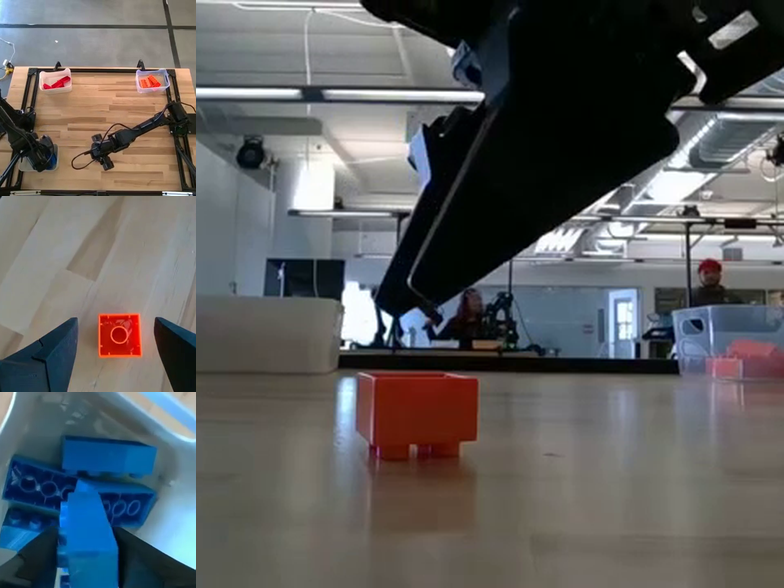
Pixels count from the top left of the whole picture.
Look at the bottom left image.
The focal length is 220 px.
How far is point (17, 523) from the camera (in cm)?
17.4
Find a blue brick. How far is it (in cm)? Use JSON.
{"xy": [85, 544], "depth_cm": 8.1}
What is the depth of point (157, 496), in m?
0.19
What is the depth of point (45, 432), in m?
0.18
